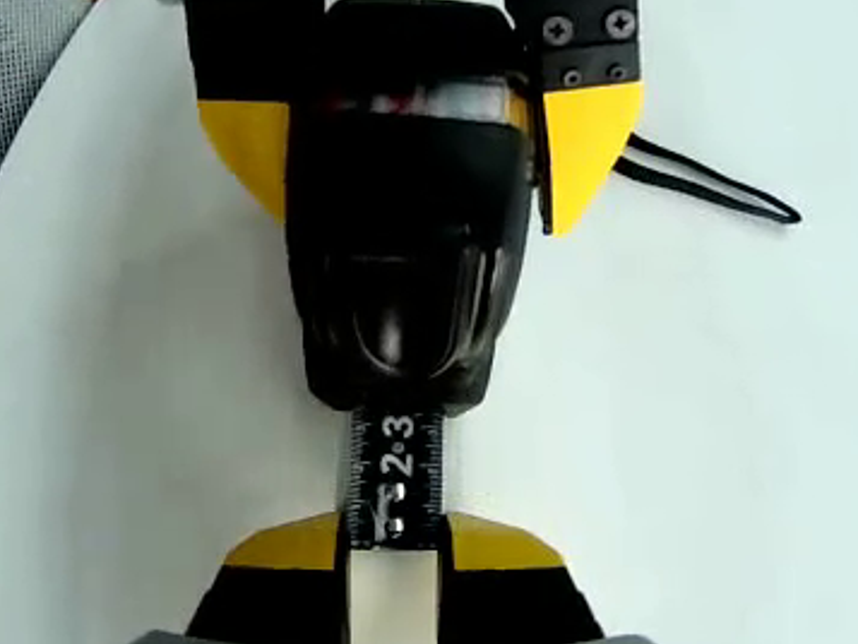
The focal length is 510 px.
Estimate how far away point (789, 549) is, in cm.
11.0
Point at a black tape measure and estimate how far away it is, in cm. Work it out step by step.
Location: (392, 503)
Edges: (347, 478), (441, 480)
Size in pixels = √((441 - 347)² + (480 - 478)²) = 94 px
Real size ≈ 2.3 cm
Depth = focal length × real size / size in pixels = 510 × 2.3 / 94 = 12.5 cm
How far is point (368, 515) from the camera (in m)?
0.115
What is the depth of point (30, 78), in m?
0.209
